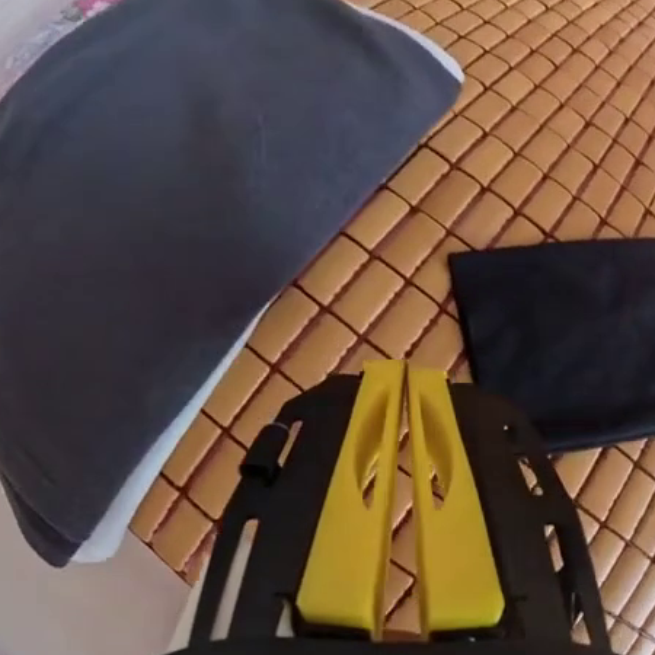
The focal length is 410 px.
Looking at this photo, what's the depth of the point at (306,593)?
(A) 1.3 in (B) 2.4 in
B
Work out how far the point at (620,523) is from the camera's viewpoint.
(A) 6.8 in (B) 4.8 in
A
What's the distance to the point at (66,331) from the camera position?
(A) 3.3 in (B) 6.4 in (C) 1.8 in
B
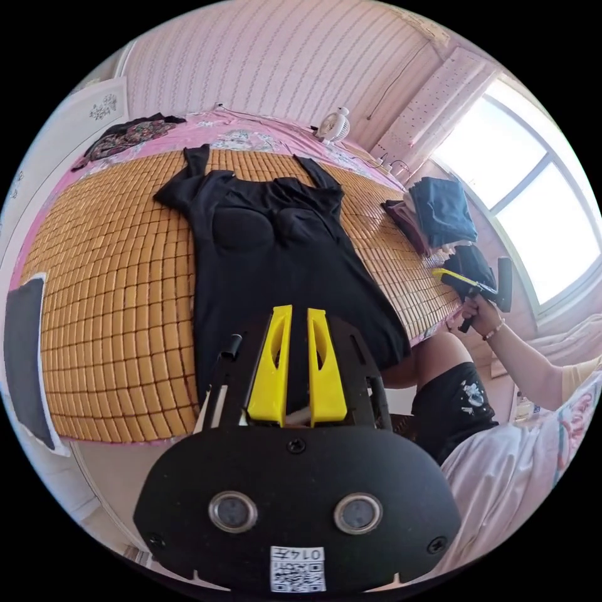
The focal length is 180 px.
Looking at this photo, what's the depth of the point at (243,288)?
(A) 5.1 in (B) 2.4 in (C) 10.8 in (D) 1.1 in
C
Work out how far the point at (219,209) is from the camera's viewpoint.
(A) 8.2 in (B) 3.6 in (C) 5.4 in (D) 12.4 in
D
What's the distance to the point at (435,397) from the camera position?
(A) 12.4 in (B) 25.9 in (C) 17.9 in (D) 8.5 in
A
